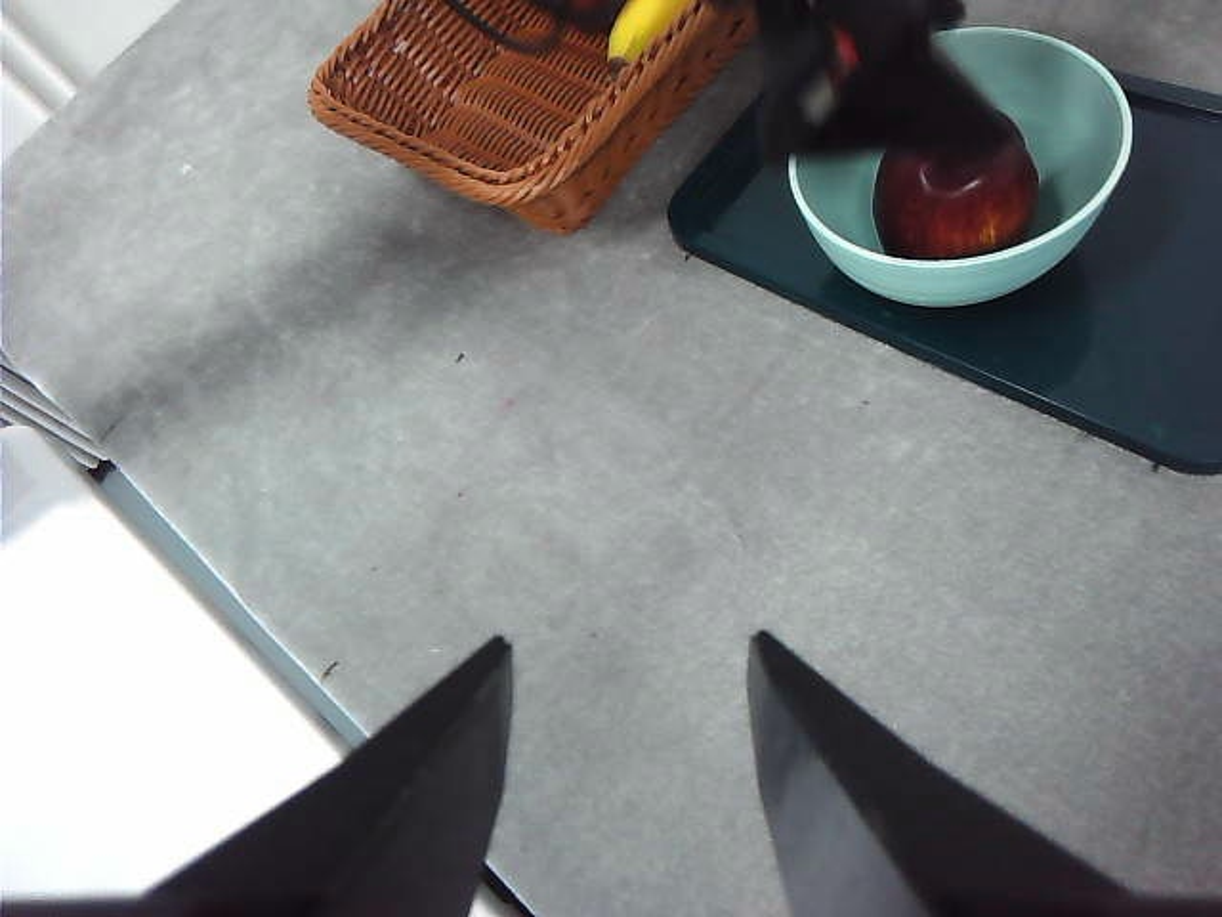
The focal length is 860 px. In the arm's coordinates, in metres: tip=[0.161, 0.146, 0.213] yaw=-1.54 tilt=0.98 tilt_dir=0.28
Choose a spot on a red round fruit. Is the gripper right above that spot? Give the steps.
Red round fruit: at (953, 191)
Going straight down, the gripper lands at: (826, 854)
Offset right in the image: about 0.079 m
Offset up in the image: about 0.209 m
Image right, in the arm's axes = (cos(yaw), sin(yaw)) = (cos(-1.54), sin(-1.54)) = (0.031, -1.000)
Image up, in the arm's axes = (-sin(yaw), cos(yaw)) = (1.000, 0.031)
Move = offset right * image right + offset up * image up = 0.079 * (0.031, -1.000) + 0.209 * (1.000, 0.031) = (0.211, -0.073) m
Goal = tip + move = (0.161, 0.146) + (0.211, -0.073) = (0.372, 0.073) m
Distance to move = sqrt(0.211^2 + (-0.073)^2) = 0.223 m
Lined up (within 0.02 m)? 0.223 >= 0.02, so no
